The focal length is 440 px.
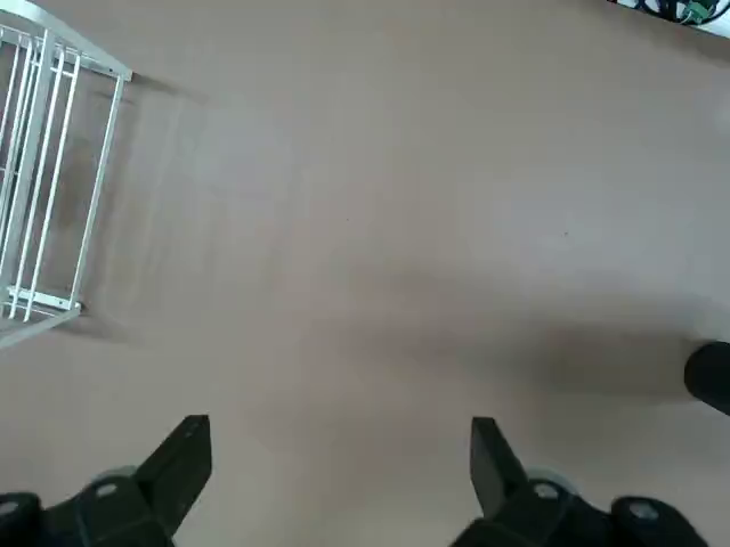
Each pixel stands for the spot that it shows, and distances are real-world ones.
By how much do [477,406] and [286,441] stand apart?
275mm

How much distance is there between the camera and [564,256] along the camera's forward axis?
61.3 centimetres

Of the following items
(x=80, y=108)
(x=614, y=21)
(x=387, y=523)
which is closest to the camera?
(x=80, y=108)

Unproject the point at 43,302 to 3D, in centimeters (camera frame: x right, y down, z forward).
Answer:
(-41.2, 2.9, 55.9)

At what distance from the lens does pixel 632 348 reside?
0.642 m

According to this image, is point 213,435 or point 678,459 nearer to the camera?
point 213,435

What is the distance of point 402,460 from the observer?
0.638 m

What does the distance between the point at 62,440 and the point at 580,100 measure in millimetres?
832

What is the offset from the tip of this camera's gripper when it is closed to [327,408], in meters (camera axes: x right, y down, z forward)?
(-0.046, 0.129, 0.461)

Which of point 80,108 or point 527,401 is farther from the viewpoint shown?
point 527,401

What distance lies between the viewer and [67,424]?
59.1 centimetres

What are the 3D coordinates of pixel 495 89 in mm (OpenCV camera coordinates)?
(167, -248, 573)

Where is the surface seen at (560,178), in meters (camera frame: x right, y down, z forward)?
(0.262, -0.138, 0.597)

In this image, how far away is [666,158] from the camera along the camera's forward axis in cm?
60.5

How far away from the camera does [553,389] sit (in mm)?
641

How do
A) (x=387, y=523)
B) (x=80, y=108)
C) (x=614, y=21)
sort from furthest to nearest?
(x=387, y=523) → (x=614, y=21) → (x=80, y=108)

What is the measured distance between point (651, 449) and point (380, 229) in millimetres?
535

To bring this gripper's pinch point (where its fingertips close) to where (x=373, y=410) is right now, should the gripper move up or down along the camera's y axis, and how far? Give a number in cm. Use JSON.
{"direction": "down", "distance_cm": 13.4}

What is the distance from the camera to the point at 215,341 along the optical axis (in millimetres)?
591

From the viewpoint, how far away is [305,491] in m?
0.633

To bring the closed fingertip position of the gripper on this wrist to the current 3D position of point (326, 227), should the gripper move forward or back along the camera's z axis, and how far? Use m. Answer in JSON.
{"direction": "forward", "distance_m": 0.425}

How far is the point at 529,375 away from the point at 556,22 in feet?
1.563

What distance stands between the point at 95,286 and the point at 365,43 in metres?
0.465

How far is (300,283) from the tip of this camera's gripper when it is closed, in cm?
44.3

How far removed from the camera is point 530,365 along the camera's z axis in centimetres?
63.3

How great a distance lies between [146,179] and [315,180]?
21.2 cm

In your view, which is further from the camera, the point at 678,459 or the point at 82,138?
the point at 678,459
